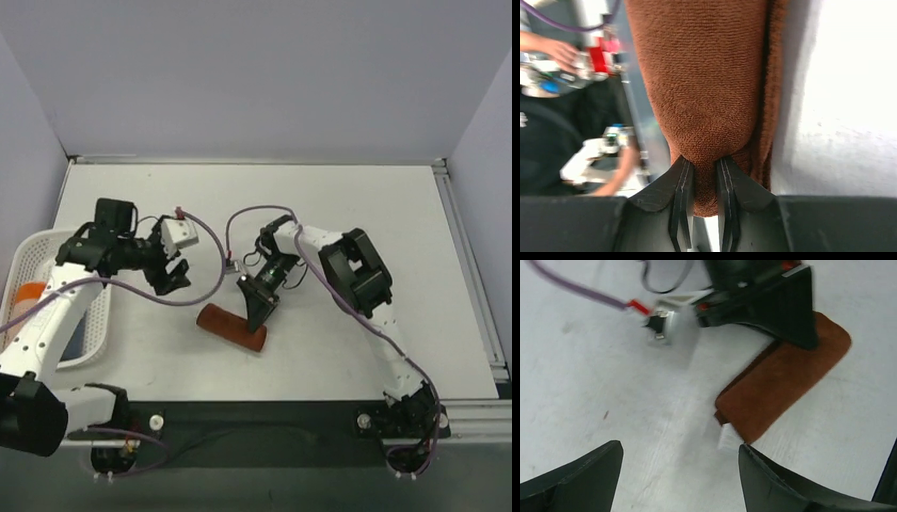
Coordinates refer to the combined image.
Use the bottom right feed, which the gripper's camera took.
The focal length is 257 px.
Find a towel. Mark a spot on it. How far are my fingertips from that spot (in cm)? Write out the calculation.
Where the fingertips would meet: pixel (679, 448), depth ≈ 14.9 cm
Towel: pixel (784, 376), depth ≈ 27.3 cm
Ahead = object depth − fingertip depth = 27.3 − 14.9 = 12.4 cm
Right of the fingertips ≈ 10.8 cm
Down from the fingertips ≈ -6.2 cm
Total distance = √(ahead² + right² + down²) = √(12.4² + 10.8² + (-6.2)²) = 17.6 cm
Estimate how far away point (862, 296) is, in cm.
30.9
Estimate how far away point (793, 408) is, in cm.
31.5
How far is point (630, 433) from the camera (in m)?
0.33
